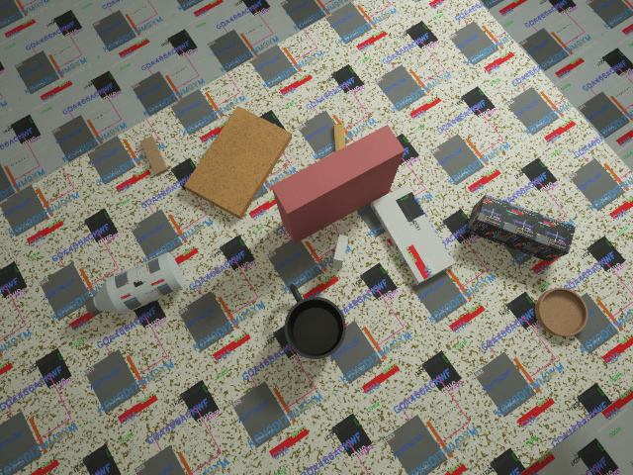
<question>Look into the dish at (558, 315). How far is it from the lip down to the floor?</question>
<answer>about 1.2 cm</answer>
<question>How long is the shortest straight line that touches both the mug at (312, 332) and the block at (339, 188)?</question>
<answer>about 7.6 cm</answer>
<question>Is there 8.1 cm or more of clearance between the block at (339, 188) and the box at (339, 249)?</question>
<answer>nope</answer>
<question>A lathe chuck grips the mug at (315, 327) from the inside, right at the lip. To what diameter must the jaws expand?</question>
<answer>about 8.3 cm</answer>
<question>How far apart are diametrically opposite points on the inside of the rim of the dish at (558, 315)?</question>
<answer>about 7.1 cm</answer>
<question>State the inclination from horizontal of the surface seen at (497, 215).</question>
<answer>about 0 deg</answer>
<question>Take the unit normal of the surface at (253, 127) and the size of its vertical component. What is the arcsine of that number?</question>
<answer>about 90 deg</answer>
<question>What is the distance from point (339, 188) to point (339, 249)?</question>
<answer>about 11.3 cm</answer>
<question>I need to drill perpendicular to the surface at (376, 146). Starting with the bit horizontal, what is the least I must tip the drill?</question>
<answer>about 90 deg</answer>
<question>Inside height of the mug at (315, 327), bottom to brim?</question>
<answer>about 6.9 cm</answer>
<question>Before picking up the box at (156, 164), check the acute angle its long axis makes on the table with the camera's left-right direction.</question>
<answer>about 63 deg</answer>
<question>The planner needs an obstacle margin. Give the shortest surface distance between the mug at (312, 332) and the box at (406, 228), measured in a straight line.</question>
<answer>about 14.0 cm</answer>
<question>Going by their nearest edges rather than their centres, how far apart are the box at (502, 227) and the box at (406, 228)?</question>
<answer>about 5.0 cm</answer>
